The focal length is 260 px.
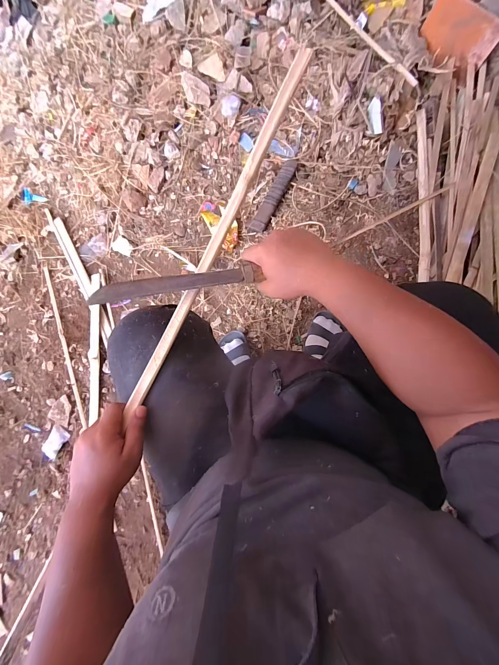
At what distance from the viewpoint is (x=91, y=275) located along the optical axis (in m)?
0.894

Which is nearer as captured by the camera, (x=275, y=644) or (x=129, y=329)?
(x=275, y=644)

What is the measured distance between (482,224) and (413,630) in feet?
2.656

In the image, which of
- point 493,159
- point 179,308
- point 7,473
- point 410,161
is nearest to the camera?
point 179,308

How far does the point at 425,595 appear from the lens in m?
0.173

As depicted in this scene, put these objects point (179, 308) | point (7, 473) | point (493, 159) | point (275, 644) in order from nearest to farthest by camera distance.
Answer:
point (275, 644)
point (179, 308)
point (493, 159)
point (7, 473)

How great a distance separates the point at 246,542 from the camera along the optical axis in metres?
0.246

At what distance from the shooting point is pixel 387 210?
766 millimetres

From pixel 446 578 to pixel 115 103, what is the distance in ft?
4.328

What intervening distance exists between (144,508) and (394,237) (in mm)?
1083

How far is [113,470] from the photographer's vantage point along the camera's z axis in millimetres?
343

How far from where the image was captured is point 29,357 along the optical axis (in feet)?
2.940

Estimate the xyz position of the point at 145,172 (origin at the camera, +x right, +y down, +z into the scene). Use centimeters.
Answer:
(-34.5, -53.2, 87.5)

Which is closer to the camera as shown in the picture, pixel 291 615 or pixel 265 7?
pixel 291 615

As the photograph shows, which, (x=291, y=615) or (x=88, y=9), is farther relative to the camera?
(x=88, y=9)

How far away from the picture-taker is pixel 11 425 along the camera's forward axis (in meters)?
0.890

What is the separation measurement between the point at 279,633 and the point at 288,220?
2.770ft

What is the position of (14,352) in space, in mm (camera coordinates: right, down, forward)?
(-810, 70, 907)

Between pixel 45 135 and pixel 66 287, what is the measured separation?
567mm

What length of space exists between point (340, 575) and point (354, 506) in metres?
0.074

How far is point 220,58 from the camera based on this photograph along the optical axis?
81.4 centimetres

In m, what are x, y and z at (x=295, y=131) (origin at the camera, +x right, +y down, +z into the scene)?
(0.141, -0.618, 0.811)

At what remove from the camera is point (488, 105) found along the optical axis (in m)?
0.661
